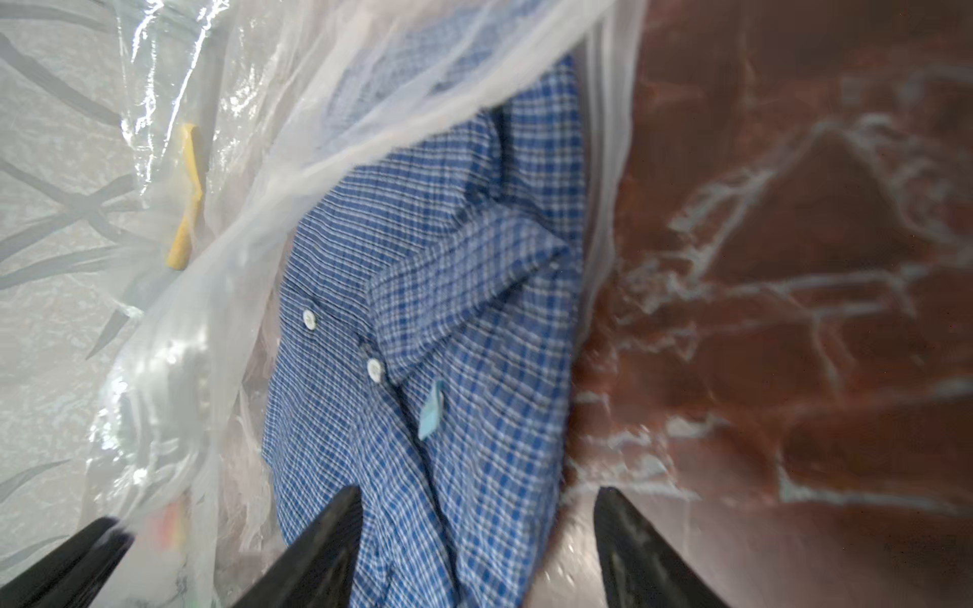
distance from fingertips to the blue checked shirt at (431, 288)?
9.2cm in a straight line.
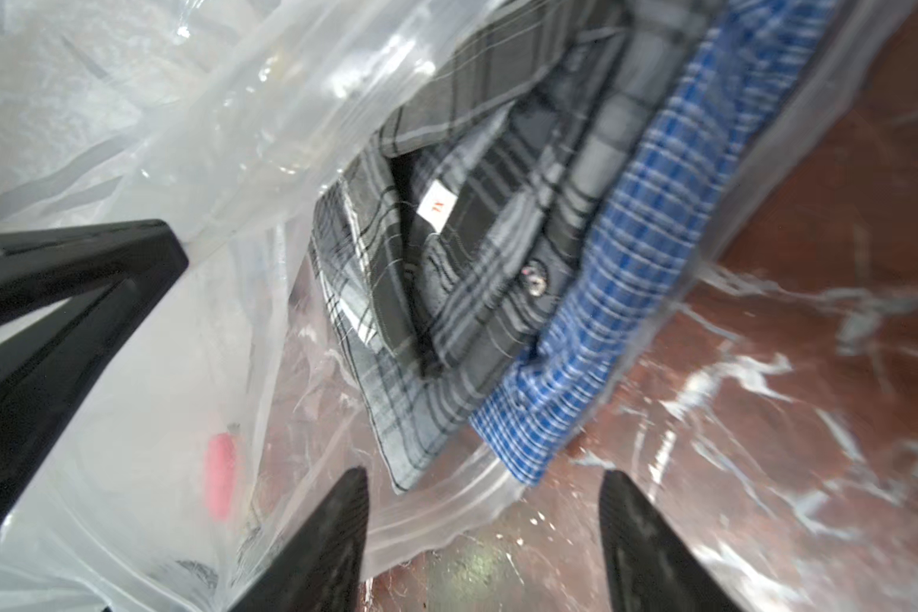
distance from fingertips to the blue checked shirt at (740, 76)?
12.6cm in a straight line.
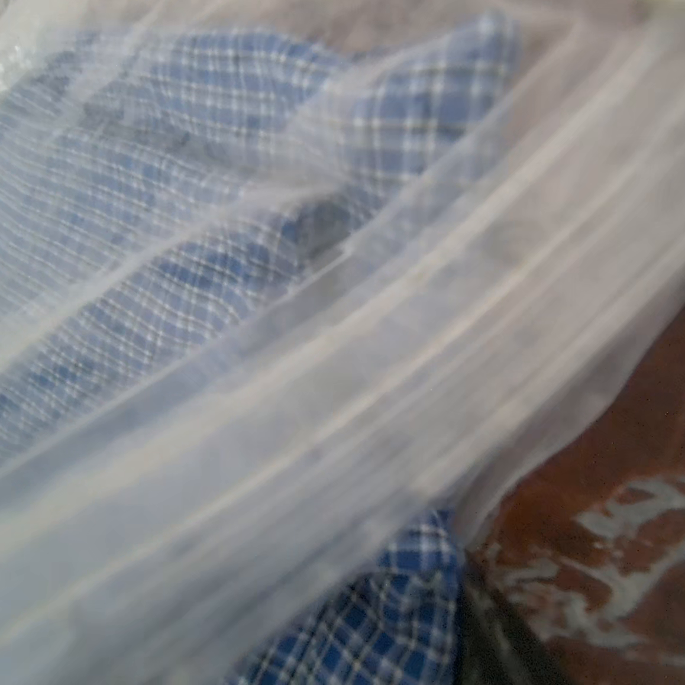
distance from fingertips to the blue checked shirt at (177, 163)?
9.8cm in a straight line.
